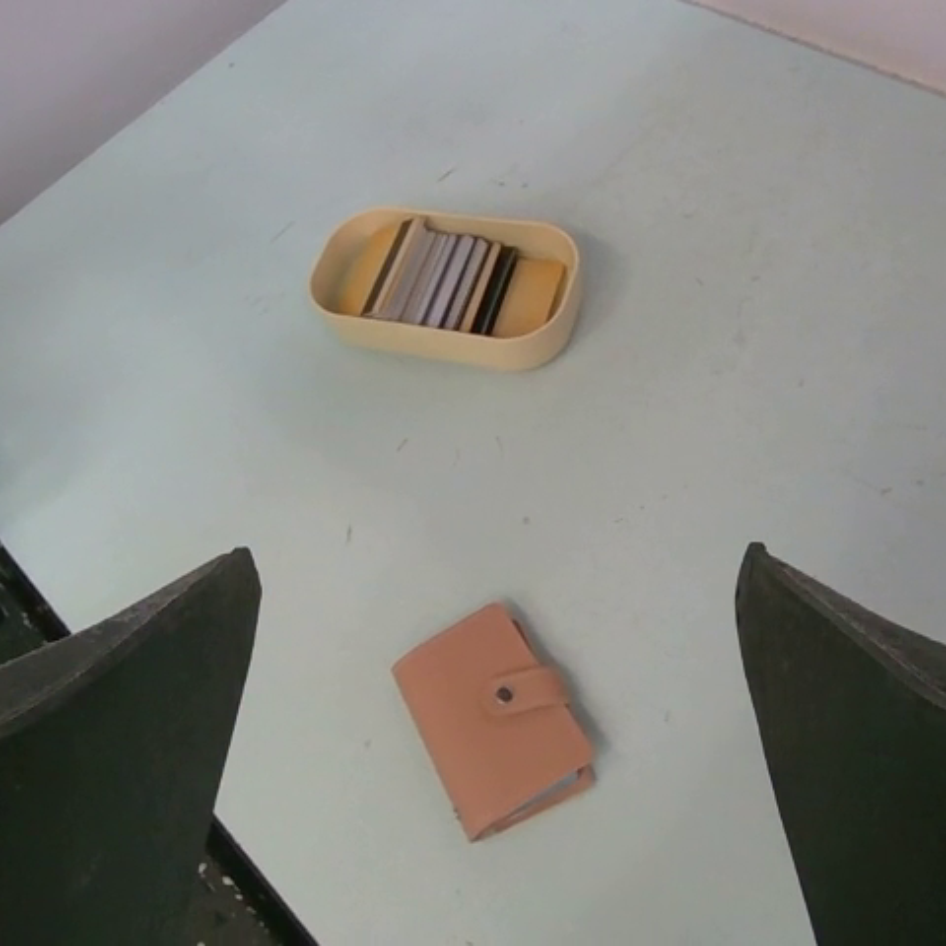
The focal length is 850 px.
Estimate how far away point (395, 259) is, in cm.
59.3
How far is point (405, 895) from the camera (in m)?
0.443
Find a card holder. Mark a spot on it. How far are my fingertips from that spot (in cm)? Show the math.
Where the fingertips would meet: at (494, 570), depth: about 14.9 cm
Card holder: at (487, 700), depth: about 46.0 cm
Forward = object depth - fingertip depth = 46.0 - 14.9 = 31.1 cm
Right of the fingertips: about -0.7 cm
Down from the fingertips: about 10.6 cm
Distance = sqrt(forward^2 + right^2 + down^2) = sqrt(31.1^2 + (-0.7)^2 + 10.6^2) = 32.9 cm
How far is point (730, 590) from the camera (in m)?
0.485
